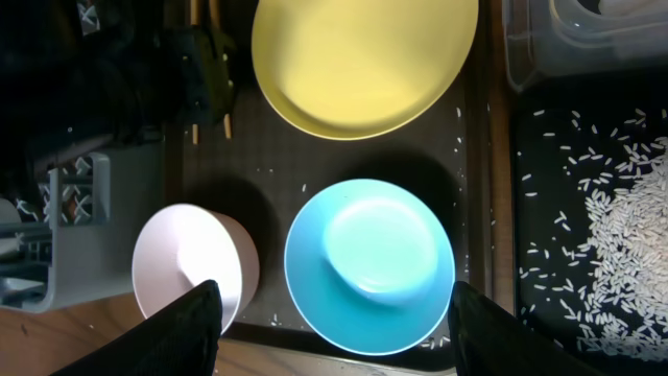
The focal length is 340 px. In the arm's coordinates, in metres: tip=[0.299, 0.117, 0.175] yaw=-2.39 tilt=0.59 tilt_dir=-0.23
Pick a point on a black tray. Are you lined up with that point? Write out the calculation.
Black tray: at (603, 95)
Where the gripper would land: (413, 243)
Gap right in the picture ~ 0.126 m
Gap up in the picture ~ 0.104 m
Picture right, in the arm's axes = (cos(yaw), sin(yaw)) = (cos(-2.39), sin(-2.39)) = (-0.731, -0.683)
Picture up, in the arm's axes = (-sin(yaw), cos(yaw)) = (0.683, -0.731)
Move = gap right * picture right + gap up * picture up = 0.126 * (-0.731, -0.683) + 0.104 * (0.683, -0.731) = (-0.021, -0.162) m
New position = tip + move = (0.299, 0.117) + (-0.021, -0.162) = (0.278, -0.045) m
Distance to move = sqrt((-0.021)**2 + (-0.162)**2) = 0.163 m
Lined up (within 0.02 m)? 0.163 >= 0.02, so no
